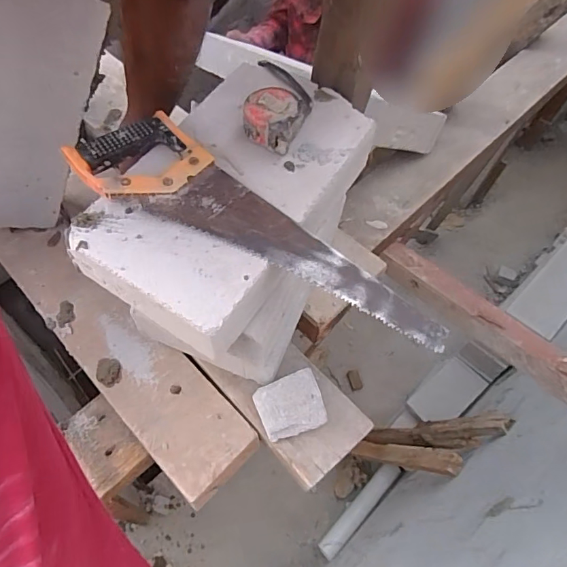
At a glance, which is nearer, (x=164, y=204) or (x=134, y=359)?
(x=164, y=204)

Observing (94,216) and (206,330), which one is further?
(94,216)

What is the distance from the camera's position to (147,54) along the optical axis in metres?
0.509

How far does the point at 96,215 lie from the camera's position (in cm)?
45.5

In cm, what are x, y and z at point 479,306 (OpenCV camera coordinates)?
(32.6, 3.7, 82.9)

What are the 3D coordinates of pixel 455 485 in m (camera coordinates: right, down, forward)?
(0.524, 0.631, 1.526)

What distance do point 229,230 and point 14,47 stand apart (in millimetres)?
241

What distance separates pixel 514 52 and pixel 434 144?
407 millimetres

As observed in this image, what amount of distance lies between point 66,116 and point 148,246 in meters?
0.173

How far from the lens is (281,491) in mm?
2408

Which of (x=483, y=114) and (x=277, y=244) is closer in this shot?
(x=277, y=244)

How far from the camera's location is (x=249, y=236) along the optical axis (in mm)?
454

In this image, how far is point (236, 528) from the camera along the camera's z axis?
2.272 m

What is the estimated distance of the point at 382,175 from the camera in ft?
3.020

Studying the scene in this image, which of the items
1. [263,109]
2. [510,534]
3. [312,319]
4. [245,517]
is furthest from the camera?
[245,517]

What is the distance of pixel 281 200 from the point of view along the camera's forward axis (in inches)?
18.79

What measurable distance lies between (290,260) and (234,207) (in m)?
0.083

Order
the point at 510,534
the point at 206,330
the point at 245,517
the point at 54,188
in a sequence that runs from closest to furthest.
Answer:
the point at 206,330 < the point at 54,188 < the point at 510,534 < the point at 245,517

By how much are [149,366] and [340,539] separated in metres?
1.893

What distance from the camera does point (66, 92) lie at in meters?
0.426

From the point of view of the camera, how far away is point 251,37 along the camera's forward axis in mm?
1240

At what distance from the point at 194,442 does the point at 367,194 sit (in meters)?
0.552

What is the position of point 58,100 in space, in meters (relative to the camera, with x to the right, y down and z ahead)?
(-0.228, -0.184, 0.433)
